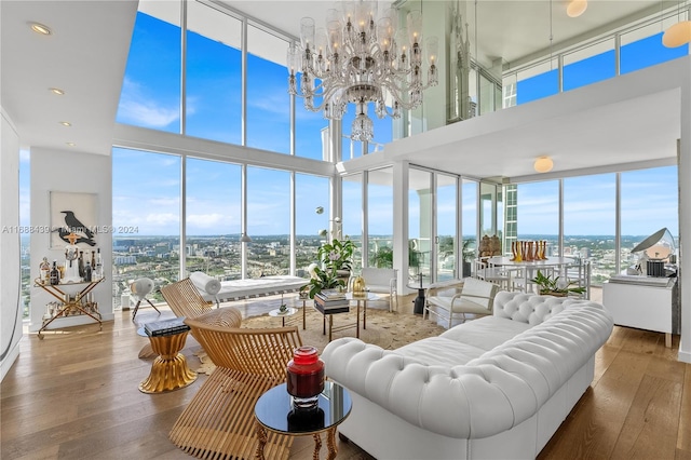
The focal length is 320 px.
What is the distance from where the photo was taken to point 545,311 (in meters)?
2.91

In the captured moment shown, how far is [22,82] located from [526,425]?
4.17 m

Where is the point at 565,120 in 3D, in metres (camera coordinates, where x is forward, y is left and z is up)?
(4.15, -2.84, 1.42)

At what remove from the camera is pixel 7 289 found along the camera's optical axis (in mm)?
3156

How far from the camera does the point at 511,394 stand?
1330 mm

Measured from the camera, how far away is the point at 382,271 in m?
5.73

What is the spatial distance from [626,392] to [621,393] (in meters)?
0.06

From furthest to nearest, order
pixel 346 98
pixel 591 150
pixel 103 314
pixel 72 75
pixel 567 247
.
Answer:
pixel 567 247
pixel 591 150
pixel 103 314
pixel 346 98
pixel 72 75

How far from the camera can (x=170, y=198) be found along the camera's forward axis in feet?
19.0

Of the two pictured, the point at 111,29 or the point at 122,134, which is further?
the point at 122,134

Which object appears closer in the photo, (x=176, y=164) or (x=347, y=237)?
(x=176, y=164)

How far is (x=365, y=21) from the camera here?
3.41 meters

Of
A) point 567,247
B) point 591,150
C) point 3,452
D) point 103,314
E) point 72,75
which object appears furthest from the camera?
point 567,247

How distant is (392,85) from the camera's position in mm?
3781

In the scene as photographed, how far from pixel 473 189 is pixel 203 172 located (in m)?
6.66

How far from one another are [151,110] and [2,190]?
310 centimetres

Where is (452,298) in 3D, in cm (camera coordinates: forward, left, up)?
(388, -130, -83)

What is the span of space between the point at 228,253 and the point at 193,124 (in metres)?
2.56

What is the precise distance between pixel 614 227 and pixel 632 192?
2.58 feet

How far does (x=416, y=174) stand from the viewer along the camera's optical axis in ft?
23.4

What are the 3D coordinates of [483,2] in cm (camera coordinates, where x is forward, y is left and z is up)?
(623, -268, 442)

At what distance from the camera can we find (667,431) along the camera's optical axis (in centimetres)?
209

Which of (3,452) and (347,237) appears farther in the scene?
(347,237)
